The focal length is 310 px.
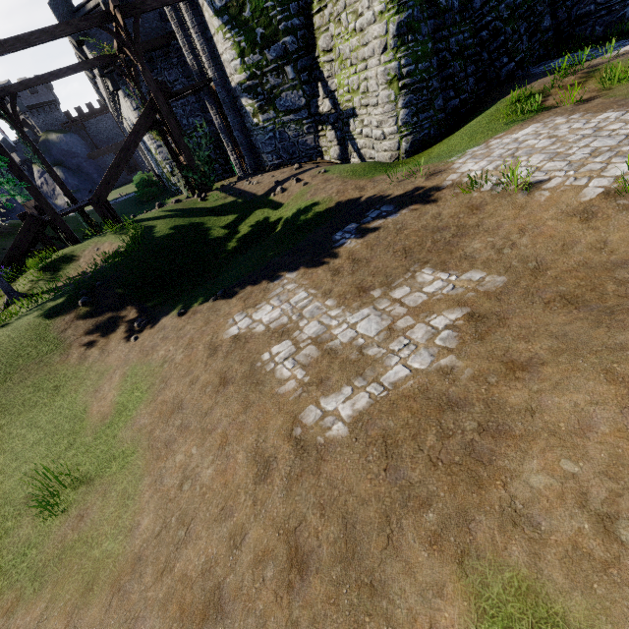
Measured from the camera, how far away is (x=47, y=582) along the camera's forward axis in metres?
3.60

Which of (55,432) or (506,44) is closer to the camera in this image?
(55,432)

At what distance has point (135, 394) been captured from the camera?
570 centimetres

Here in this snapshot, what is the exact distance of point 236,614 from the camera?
2.62 metres

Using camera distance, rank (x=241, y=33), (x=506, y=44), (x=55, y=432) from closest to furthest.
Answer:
(x=55, y=432) < (x=506, y=44) < (x=241, y=33)

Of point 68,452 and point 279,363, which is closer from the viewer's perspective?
point 279,363

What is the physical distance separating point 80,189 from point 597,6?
204 ft

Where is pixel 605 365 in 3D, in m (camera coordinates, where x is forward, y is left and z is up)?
(2.69, -2.49, -0.43)

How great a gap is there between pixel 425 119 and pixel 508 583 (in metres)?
11.4

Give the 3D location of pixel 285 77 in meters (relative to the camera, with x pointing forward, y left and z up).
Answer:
(13.28, 1.22, 10.02)

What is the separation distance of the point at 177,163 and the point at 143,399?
18.3 meters

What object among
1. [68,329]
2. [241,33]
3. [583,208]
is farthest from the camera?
[241,33]

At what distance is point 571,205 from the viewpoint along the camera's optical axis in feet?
15.6

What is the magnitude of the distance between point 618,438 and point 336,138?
46.5 ft

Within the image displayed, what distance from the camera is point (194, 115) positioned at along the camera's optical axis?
21672 millimetres

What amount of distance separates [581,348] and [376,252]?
12.7 ft

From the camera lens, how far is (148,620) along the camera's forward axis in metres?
2.86

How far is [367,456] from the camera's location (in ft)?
10.2

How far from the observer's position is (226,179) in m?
23.3

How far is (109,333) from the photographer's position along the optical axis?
312 inches

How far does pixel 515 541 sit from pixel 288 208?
32.3ft

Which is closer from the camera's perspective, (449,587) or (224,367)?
(449,587)

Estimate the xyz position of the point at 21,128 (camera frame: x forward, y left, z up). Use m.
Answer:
(15.62, 14.58, 9.25)
